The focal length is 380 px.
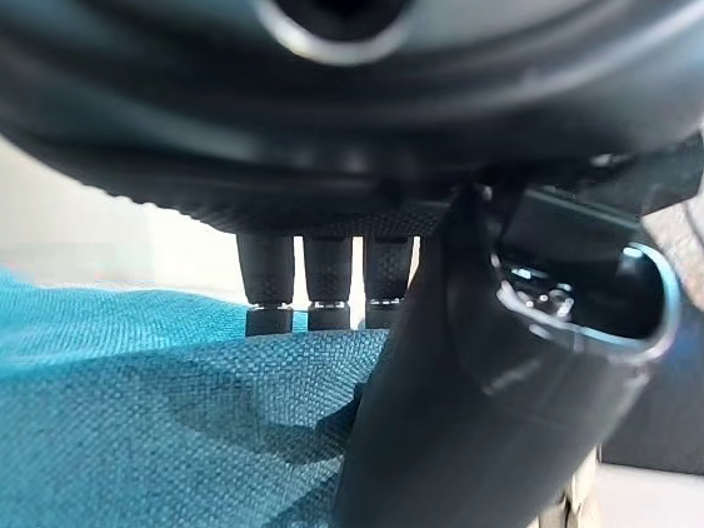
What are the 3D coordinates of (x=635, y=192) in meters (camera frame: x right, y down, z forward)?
(0.049, -0.013, 0.064)

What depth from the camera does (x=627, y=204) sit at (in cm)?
6.4

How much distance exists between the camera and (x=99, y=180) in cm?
7.3

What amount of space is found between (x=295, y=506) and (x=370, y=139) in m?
0.09

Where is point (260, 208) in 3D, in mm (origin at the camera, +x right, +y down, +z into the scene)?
(-17, -10, 72)

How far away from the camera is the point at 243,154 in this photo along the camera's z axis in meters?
0.06

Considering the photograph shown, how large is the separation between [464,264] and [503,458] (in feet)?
0.12

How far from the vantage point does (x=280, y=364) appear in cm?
9.7

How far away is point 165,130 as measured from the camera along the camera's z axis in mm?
62

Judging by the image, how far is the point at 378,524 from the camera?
0.289 feet

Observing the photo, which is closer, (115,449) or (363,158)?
(363,158)

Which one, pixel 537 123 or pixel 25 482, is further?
pixel 25 482

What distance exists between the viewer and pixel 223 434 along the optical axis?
9.3cm

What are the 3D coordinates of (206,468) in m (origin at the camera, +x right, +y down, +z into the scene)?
(-0.035, 0.049, 0.092)

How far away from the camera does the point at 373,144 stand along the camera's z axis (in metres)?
0.06

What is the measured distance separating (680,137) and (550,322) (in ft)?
0.12

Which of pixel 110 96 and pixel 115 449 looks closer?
pixel 110 96

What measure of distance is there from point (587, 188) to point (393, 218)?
0.04 m

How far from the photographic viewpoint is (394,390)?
8.3cm

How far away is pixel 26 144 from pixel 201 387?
0.06m

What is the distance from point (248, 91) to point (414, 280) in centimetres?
4.6
